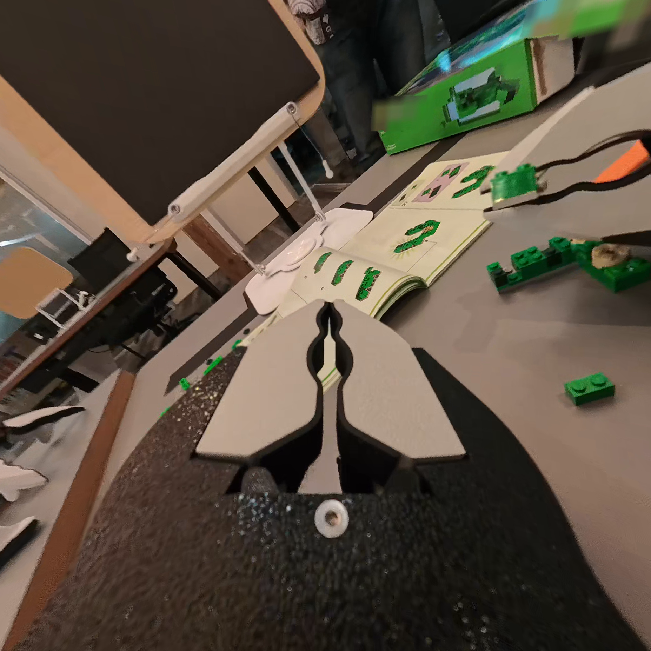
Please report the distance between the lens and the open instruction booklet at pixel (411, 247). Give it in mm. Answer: 299
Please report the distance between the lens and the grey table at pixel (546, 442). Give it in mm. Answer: 136
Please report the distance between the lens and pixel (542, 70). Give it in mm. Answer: 317
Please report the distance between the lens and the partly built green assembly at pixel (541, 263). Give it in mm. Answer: 185
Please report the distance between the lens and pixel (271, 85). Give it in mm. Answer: 347
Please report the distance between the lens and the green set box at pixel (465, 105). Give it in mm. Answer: 388
